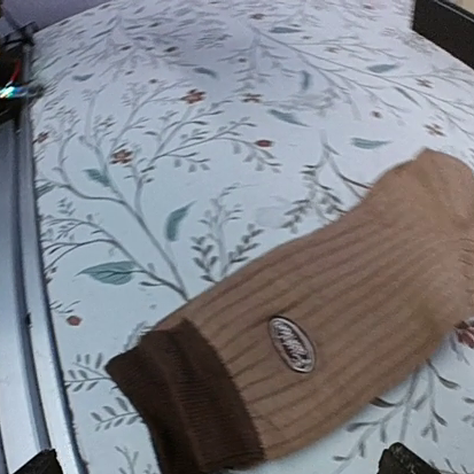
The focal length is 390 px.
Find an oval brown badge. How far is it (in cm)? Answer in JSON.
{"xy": [293, 344], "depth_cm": 16.0}
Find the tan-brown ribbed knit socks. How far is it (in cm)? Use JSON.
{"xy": [387, 293], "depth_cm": 16.2}
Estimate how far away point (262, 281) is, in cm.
17.6
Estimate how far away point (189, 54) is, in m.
0.320
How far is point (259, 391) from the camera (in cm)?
15.1
